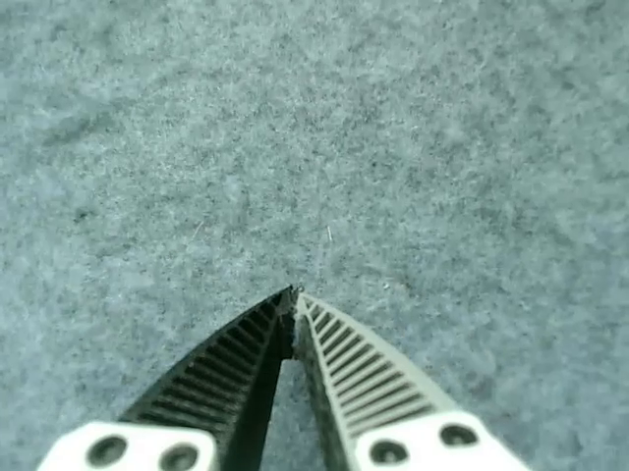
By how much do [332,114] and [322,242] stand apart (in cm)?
3.7

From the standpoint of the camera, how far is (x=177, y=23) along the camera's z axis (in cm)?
13.5

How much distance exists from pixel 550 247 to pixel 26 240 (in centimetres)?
15.4

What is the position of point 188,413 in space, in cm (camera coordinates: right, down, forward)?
(-2.4, 3.4, 8.5)

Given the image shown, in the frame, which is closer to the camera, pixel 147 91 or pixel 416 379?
pixel 416 379

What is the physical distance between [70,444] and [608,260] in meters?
0.129

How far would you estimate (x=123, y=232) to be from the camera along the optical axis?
13.4 centimetres

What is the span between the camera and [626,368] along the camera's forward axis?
116 mm

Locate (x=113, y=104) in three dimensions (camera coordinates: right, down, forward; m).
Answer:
(-0.062, -0.040, 0.136)

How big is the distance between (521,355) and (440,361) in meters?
0.021

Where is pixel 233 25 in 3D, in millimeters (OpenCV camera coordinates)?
(-24, -63, 133)

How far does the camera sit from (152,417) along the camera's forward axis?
0.083 meters

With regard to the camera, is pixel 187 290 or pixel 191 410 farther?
pixel 187 290

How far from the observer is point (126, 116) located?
0.136 m

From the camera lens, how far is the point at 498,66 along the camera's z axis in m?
0.123

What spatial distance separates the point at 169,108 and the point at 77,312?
6.8 centimetres

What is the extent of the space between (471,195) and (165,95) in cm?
9.4

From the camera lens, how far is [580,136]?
120 mm

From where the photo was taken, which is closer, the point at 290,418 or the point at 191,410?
the point at 191,410

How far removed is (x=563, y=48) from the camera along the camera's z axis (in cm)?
12.1

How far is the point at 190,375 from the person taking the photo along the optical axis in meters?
0.094
